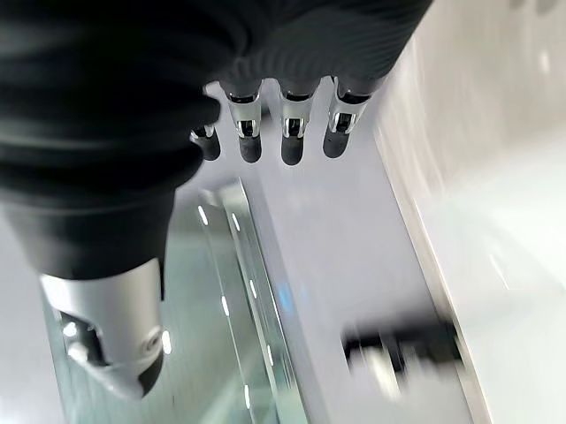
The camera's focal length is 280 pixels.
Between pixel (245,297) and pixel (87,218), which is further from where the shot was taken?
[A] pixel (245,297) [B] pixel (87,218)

[A] pixel (245,297)

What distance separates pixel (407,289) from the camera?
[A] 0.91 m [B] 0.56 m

[B] 0.56 m

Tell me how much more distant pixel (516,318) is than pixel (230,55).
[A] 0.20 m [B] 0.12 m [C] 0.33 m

[C] 0.33 m

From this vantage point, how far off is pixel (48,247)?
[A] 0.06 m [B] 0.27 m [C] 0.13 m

[A] 0.06 m

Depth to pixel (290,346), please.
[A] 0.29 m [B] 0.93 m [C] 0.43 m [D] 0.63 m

[D] 0.63 m

